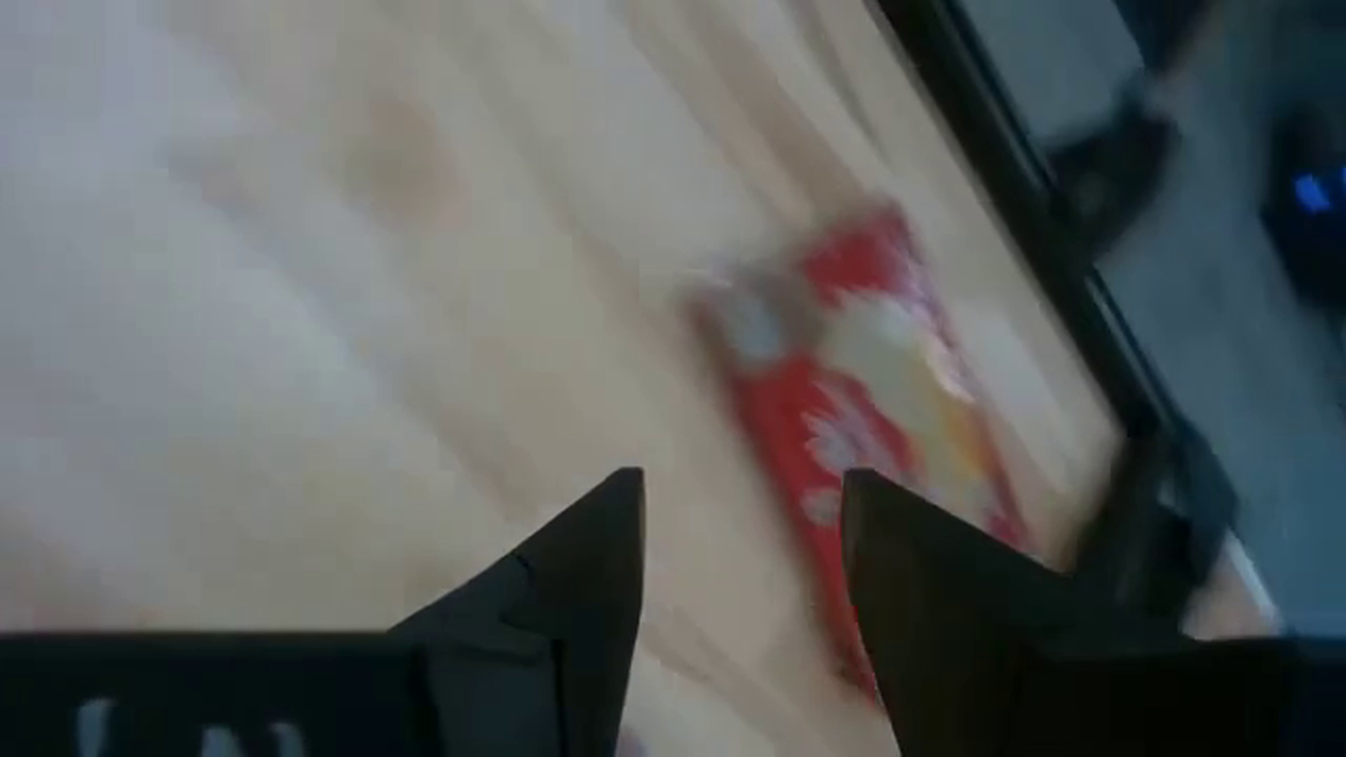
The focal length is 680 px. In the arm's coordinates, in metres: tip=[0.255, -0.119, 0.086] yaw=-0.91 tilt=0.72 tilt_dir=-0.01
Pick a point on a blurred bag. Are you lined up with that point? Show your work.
Blurred bag: at (873, 421)
Where the gripper would land if lowered straight down: (552, 503)
Error right in the image ≈ 0.122 m
Error up in the image ≈ 0.031 m
Image right, in the arm's axes = (cos(yaw), sin(yaw)) = (cos(-0.91), sin(-0.91)) = (0.614, -0.790)
Image up, in the arm's axes = (-sin(yaw), cos(yaw)) = (0.790, 0.614)
Move = error right × image right + error up × image up = 0.122 × (0.614, -0.790) + 0.031 × (0.790, 0.614) = (0.099, -0.077) m
Goal = tip + move = (0.255, -0.119) + (0.099, -0.077) = (0.354, -0.196) m
Distance to move = √(0.099² + (-0.077)²) = 0.125 m
Lined up (within 0.02 m)? 0.125 ≥ 0.02, so no
